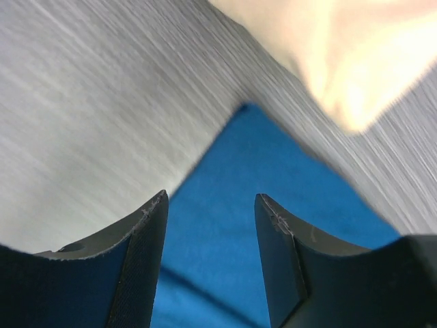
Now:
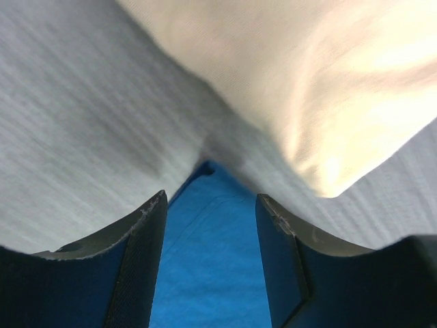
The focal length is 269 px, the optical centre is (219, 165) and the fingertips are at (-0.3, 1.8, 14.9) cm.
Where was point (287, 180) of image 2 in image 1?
[318, 119]
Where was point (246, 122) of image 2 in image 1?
[277, 61]
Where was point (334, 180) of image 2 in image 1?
[359, 113]
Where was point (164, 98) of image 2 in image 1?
[208, 46]
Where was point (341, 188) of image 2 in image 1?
[365, 121]
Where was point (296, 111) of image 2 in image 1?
[320, 44]
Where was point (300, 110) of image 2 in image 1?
[323, 44]
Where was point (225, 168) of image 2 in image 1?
[260, 110]
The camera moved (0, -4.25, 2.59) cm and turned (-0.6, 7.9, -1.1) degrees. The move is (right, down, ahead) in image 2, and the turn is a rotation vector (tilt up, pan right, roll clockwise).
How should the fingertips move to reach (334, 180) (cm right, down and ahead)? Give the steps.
In image 1: (359, 113)
Lens distortion: small
With the camera's turn undone = (359, 113) rotated by (0.6, -7.9, 1.1) degrees = (316, 115)
Disparity in y = 115 - 180 = -65 px
Pixels from centre = 115 - 165 = -50 px
Depth = (focal length * move down - pixels from centre * move ahead) / disparity = (269 * (-4.25) - (-50) * 2.59) / (-65) = (-1143.25 - (-129.5)) / (-65) = -1013.75 / (-65) = 15.6 cm
Right of the camera = (x - centre x) * depth / focal length = (334 - 219) * 15.6 / 269 = 6.7 cm
Down from the camera = (y - centre y) * depth / focal length = (180 - 165) * 15.6 / 269 = 0.9 cm
Offset = (right, down, depth) - fingertips = (6.7, 0.9, 15.6) - (-0.3, 1.8, 14.9) = (7.0, -0.9, 0.7) cm
Between the fingers? no
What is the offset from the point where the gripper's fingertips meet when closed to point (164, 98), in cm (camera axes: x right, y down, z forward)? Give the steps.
In image 1: (208, 46)
Lens distortion: small
With the camera's turn undone = (208, 46) rotated by (0.6, -7.9, 1.1) degrees = (173, 40)
Disparity in y = 40 - 98 = -58 px
Pixels from centre = 40 - 165 = -125 px
Depth = (focal length * move down - pixels from centre * move ahead) / disparity = (269 * (-4.25) - (-125) * 2.59) / (-58) = (-1143.25 - (-323.75)) / (-58) = -819.5 / (-58) = 14.1 cm
Right of the camera = (x - centre x) * depth / focal length = (164 - 219) * 14.1 / 269 = -2.9 cm
Down from the camera = (y - centre y) * depth / focal length = (98 - 165) * 14.1 / 269 = -3.5 cm
Offset = (right, down, depth) - fingertips = (-2.9, -3.5, 14.1) - (-0.3, 1.8, 14.9) = (-2.6, -5.3, -0.8) cm
Between the fingers? no
